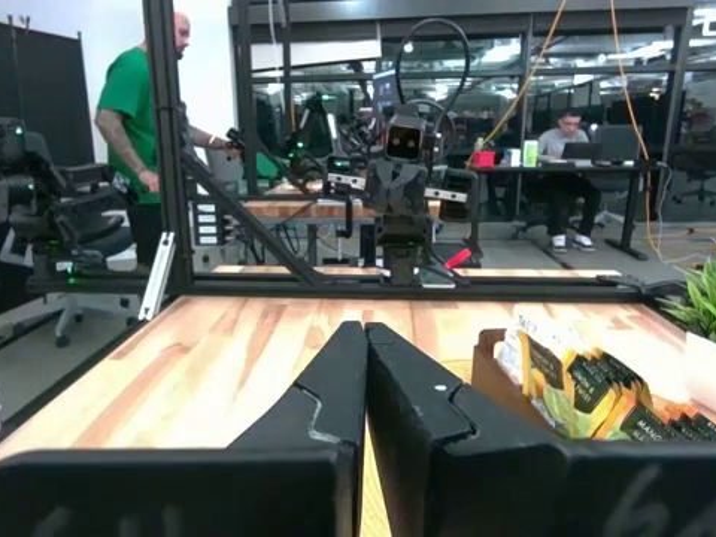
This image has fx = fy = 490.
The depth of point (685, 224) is 477 cm.
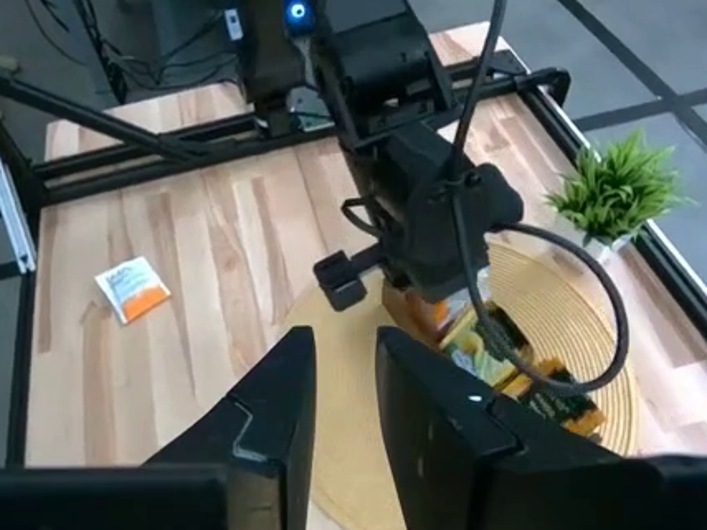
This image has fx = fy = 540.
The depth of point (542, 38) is 231 cm.
